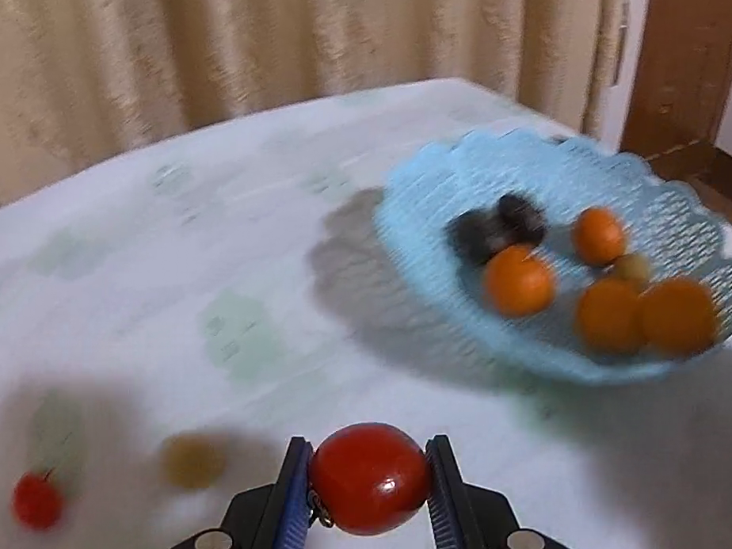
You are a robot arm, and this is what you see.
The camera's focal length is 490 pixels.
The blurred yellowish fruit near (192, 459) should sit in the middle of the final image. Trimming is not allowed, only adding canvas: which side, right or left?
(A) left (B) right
(A) left

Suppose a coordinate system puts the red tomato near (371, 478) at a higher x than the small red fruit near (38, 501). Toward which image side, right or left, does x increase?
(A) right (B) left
(A) right

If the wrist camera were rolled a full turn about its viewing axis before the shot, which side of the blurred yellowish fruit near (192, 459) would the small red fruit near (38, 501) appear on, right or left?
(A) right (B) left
(B) left

